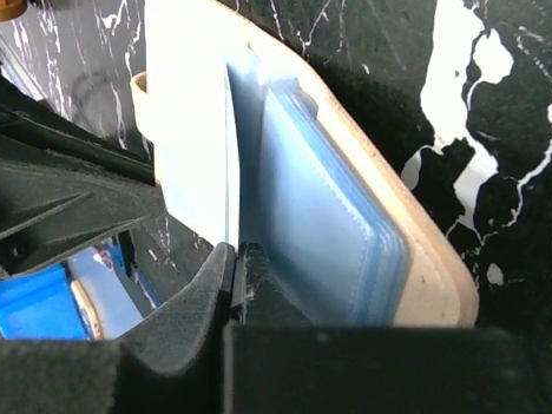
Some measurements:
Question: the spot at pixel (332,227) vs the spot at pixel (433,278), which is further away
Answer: spot at pixel (332,227)

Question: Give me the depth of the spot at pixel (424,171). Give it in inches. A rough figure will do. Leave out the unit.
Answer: 4

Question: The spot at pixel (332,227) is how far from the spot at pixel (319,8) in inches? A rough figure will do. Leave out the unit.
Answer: 2

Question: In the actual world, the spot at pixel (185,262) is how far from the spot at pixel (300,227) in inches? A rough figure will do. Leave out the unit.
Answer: 6

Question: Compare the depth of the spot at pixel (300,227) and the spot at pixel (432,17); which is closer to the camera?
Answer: spot at pixel (432,17)

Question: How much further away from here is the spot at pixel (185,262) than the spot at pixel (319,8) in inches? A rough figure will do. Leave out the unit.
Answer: 6

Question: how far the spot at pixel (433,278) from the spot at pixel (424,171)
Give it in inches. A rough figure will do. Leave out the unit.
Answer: 1

